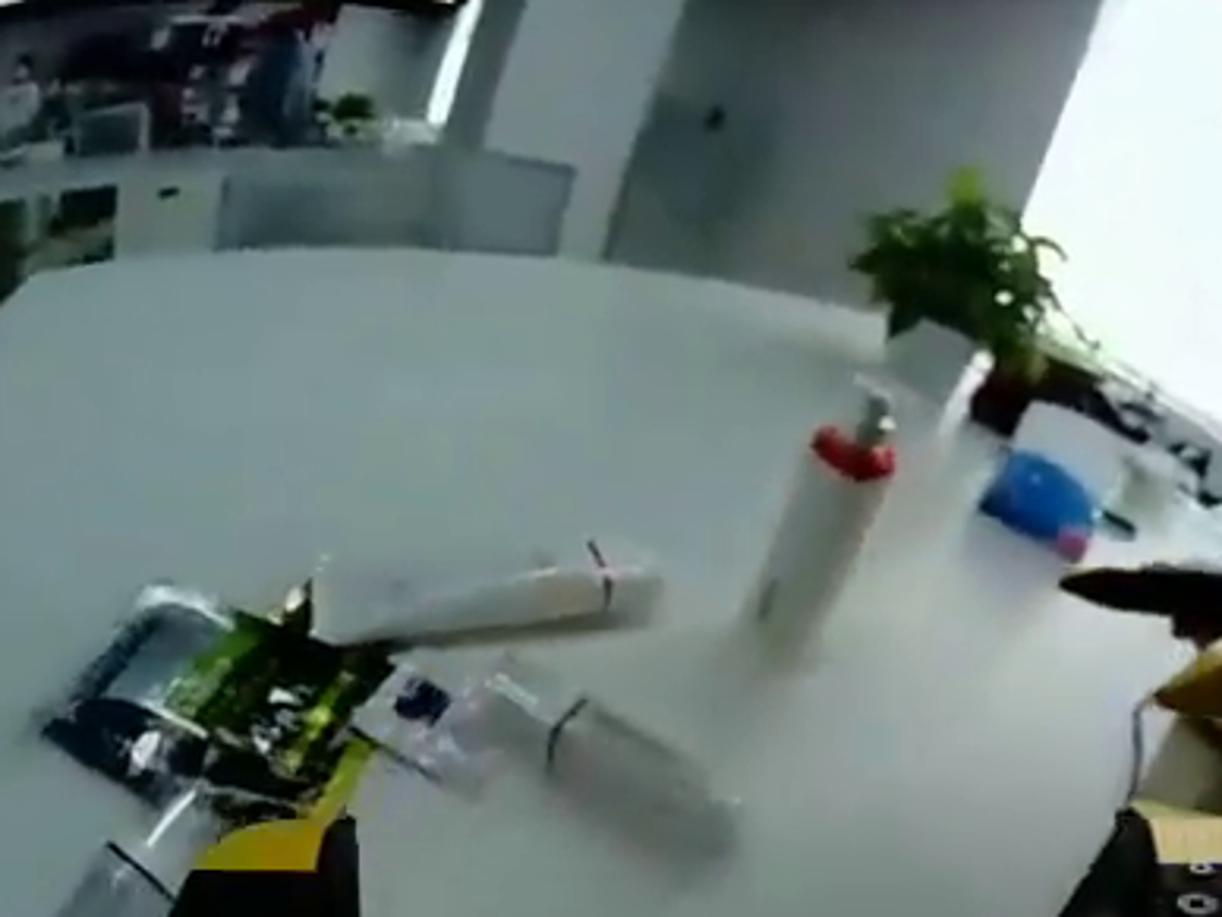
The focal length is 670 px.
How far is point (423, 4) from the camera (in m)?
3.91
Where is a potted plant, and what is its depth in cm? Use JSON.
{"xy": [959, 272], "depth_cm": 91.9}
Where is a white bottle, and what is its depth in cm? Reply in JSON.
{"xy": [848, 471], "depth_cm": 31.9}
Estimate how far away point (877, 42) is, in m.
2.21
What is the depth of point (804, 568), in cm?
34.6
